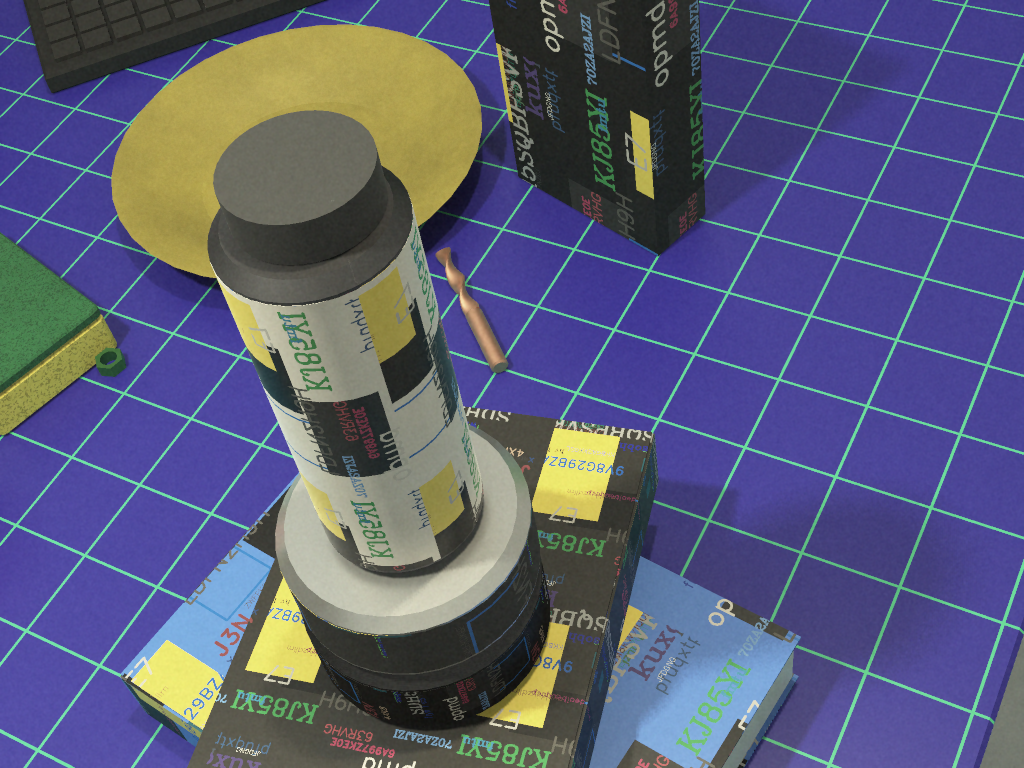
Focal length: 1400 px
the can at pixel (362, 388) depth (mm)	367
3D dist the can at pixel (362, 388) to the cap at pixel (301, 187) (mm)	58
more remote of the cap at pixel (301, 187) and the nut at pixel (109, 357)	nut
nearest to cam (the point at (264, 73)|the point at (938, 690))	point at (938, 690)
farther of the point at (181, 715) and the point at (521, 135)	point at (521, 135)
